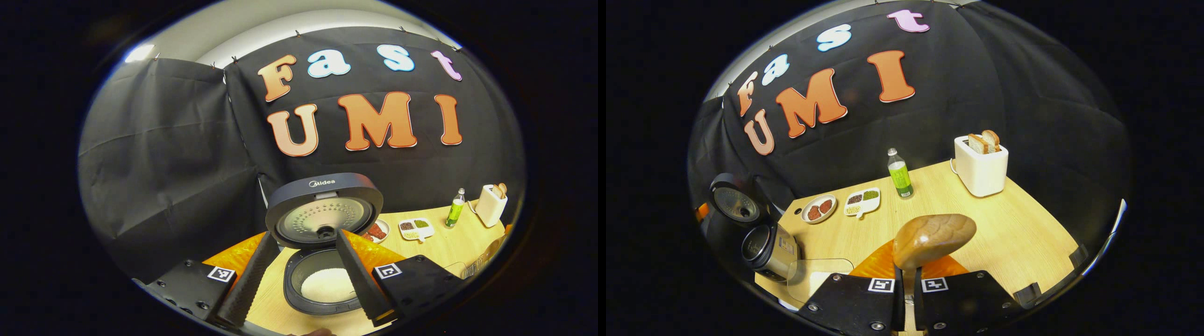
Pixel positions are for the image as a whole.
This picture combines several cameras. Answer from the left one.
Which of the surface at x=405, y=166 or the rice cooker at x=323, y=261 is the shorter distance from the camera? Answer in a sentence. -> In the comparison between the surface at x=405, y=166 and the rice cooker at x=323, y=261, the closer to the camera is the rice cooker at x=323, y=261.
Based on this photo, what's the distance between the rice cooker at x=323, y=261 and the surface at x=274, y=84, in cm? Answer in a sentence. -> The Euclidean distance from the rice cooker at x=323, y=261 to the surface at x=274, y=84 measures 105.6 centimetres.
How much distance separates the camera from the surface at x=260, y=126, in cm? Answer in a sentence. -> The surface at x=260, y=126 is at a depth of 97.8 centimetres.
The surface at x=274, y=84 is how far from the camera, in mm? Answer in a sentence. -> The distance from the camera to the surface at x=274, y=84 is 814 millimetres.
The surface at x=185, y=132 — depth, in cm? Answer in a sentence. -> Measured from the camera, the surface at x=185, y=132 is 58.1 centimetres away.
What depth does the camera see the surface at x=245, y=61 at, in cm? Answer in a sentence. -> Along the camera's viewing axis, the surface at x=245, y=61 is 84.9 centimetres out.
